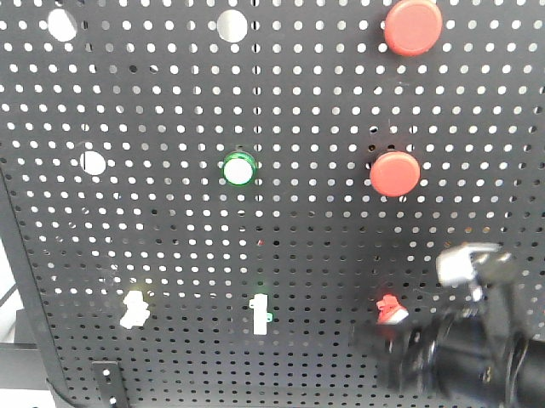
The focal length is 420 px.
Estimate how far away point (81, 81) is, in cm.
33.2
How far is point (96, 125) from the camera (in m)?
0.349
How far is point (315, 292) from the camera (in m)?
0.415
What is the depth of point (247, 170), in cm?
34.7
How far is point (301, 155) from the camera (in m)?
0.353
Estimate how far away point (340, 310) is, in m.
0.426
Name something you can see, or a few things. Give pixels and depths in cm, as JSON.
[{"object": "green illuminated push button", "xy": [239, 168], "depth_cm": 34.6}]
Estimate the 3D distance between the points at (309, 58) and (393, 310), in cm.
25.2
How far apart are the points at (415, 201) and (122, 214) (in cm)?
26.5
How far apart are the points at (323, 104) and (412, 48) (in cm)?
7.6
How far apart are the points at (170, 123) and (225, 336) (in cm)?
23.4
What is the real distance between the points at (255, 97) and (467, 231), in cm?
22.8
